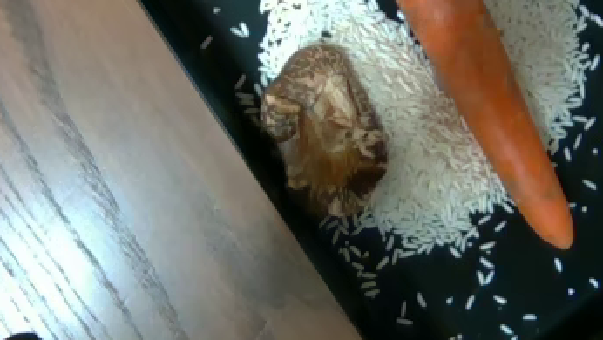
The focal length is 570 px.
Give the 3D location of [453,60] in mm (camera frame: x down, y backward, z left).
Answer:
(-42, -212, -58)

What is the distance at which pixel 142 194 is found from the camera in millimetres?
230

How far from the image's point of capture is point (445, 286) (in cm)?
24.2

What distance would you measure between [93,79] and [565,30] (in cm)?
19.9

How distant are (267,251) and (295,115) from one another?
62mm

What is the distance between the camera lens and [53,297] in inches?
9.02

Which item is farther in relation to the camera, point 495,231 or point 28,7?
point 495,231

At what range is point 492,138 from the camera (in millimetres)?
218

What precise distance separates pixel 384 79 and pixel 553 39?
0.078m

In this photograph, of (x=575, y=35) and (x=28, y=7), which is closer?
(x=28, y=7)

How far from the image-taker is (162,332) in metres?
0.234

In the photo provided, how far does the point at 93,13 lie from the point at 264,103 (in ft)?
0.257

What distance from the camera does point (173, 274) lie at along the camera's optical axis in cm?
23.3

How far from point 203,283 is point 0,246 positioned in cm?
8.0

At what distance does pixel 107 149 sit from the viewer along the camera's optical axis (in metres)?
0.227

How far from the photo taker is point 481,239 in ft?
0.794

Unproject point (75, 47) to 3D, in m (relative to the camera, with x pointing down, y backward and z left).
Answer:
(-0.048, -0.223, 0.088)

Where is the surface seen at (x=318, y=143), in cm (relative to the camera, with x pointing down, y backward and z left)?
(-1.0, -21.2, -0.6)

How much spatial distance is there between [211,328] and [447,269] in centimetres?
10.2

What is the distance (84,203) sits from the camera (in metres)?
0.228
